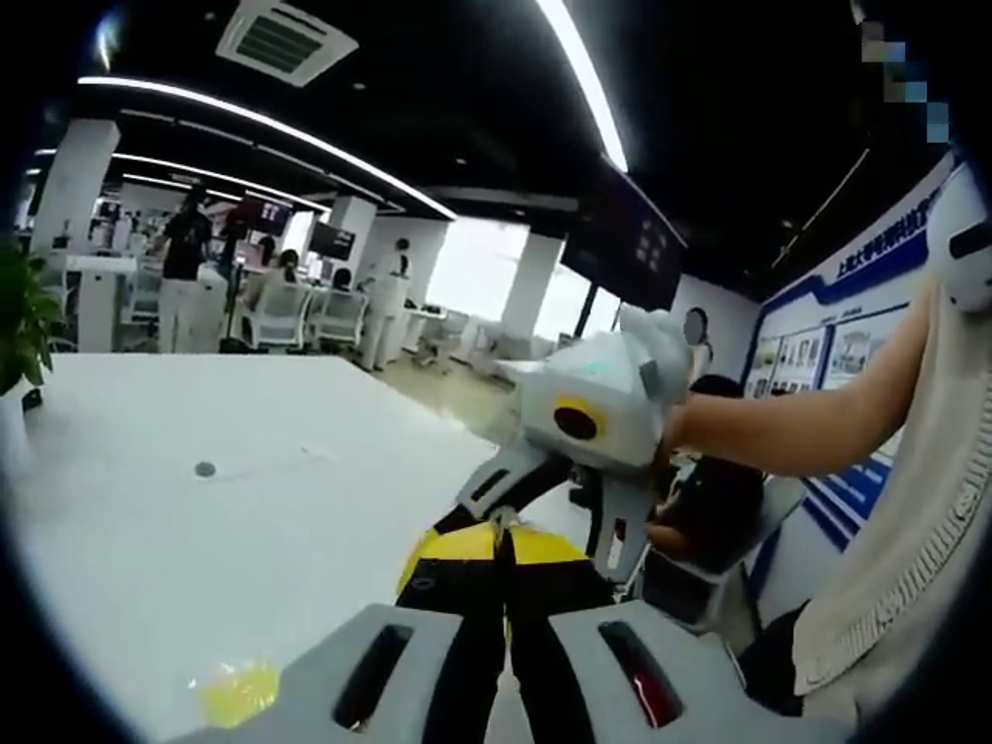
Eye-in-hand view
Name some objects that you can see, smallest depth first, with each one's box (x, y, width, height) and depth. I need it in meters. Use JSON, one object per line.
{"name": "white office chair", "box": [634, 477, 172, 157], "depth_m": 0.725}
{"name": "black hanging monitor", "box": [563, 161, 122, 149], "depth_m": 0.859}
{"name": "white office chair", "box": [242, 282, 70, 68], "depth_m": 2.185}
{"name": "black hanging monitor", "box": [228, 197, 63, 40], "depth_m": 2.222}
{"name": "white office chair", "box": [312, 290, 57, 56], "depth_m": 2.973}
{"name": "black hanging monitor", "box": [310, 223, 45, 37], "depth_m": 3.128}

